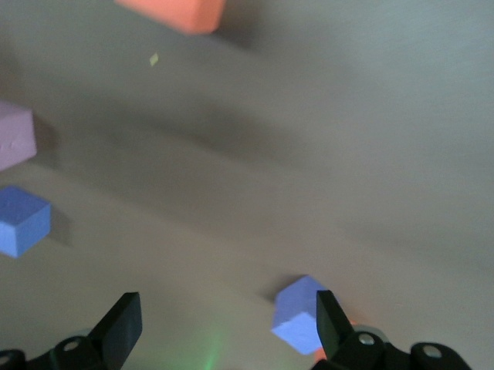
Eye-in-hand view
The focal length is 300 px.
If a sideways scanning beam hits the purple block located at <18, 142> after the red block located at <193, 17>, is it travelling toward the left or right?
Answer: left
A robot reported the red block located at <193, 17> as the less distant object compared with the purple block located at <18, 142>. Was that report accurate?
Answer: yes
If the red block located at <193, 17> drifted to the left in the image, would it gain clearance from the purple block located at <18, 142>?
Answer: no
